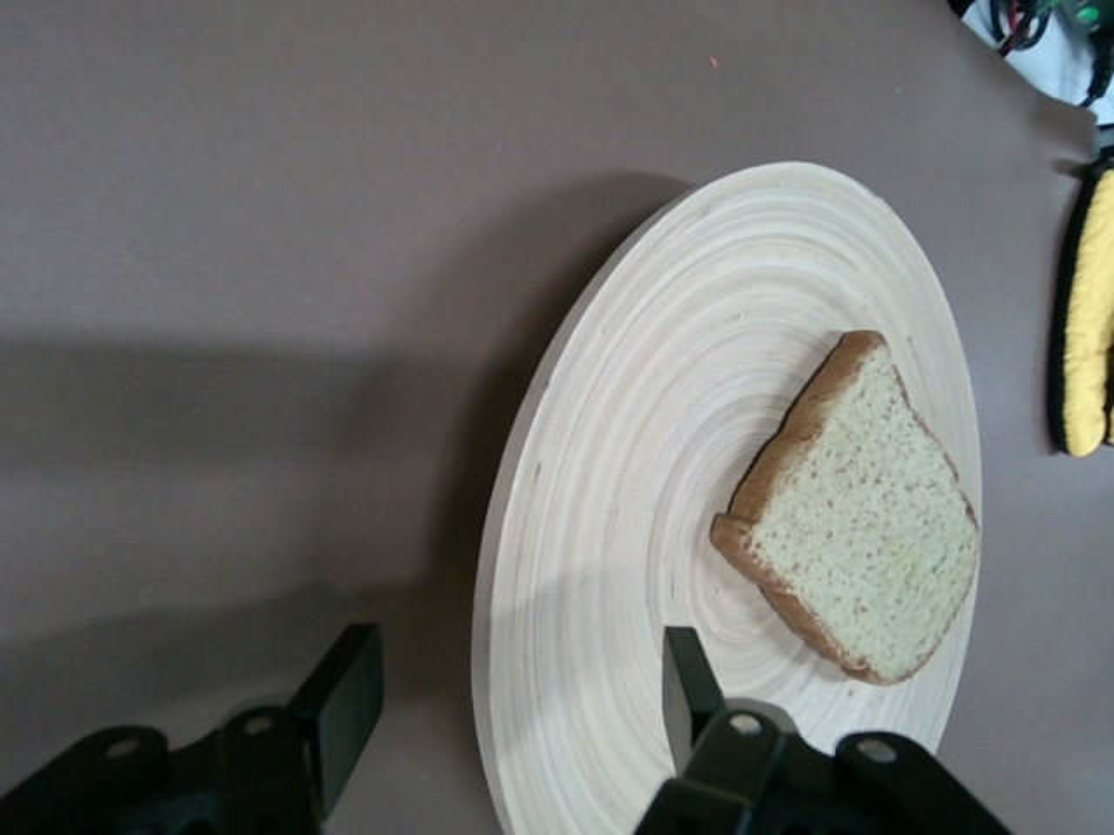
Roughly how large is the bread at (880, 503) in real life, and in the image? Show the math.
Real size ≈ 11.3 cm
Opposite edges: (789, 627), (932, 434)
Size in the image = √((932 − 789)² + (627 − 434)²) = 240 px
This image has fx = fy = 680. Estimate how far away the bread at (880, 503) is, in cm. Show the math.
Distance = focal length × real size / size in the image = 680 × 11.3 / 240 = 32.0 cm
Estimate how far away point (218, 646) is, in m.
0.17
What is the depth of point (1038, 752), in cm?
54.8
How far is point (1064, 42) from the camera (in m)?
0.48
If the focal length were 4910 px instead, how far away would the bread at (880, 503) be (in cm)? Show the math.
Distance = focal length × real size / size in the image = 4910 × 11.3 / 240 = 231.2 cm
